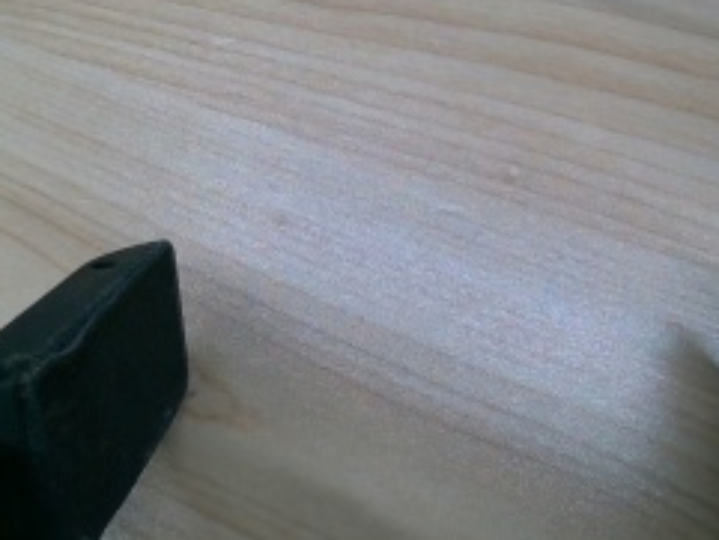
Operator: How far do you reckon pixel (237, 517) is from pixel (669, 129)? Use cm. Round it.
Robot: Approx. 10 cm
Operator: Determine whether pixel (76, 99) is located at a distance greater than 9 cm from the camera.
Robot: Yes
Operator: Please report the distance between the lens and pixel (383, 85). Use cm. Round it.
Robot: Approx. 12 cm
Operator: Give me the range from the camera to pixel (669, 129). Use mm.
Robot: Approx. 116 mm
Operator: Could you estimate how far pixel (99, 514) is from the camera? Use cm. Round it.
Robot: Approx. 7 cm
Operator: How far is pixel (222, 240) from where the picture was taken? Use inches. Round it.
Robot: Approx. 4 in
